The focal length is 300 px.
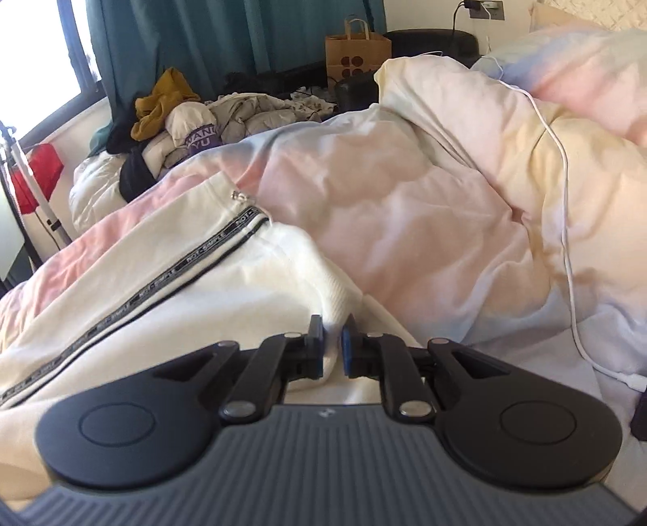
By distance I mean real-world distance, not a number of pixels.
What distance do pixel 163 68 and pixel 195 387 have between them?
4.403 feet

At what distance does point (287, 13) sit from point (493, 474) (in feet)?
5.163

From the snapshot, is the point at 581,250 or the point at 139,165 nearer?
the point at 581,250

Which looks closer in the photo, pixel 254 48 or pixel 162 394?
pixel 162 394

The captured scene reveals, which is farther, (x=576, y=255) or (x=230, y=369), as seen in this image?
(x=576, y=255)

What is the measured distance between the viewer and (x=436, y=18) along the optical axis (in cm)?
100.1

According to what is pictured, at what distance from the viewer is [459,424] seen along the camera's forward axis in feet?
0.159

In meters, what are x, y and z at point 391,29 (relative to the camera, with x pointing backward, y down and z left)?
(-1.270, -1.182, -0.334)

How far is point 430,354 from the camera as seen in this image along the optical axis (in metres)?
0.085

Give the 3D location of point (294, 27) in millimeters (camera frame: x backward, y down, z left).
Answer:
(-1132, -1055, 164)

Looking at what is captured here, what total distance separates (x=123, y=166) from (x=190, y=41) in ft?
2.010

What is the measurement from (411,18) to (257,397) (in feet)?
5.366

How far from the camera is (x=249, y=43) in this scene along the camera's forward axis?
1.090 meters

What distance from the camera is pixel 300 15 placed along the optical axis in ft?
3.651

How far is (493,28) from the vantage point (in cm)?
78.9

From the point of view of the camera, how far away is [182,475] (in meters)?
0.035

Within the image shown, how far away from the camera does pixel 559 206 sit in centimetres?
23.9

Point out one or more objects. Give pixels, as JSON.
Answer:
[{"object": "white charging cable", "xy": [564, 211]}, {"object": "paper bag", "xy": [356, 49]}, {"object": "pastel duvet", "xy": [404, 194]}]
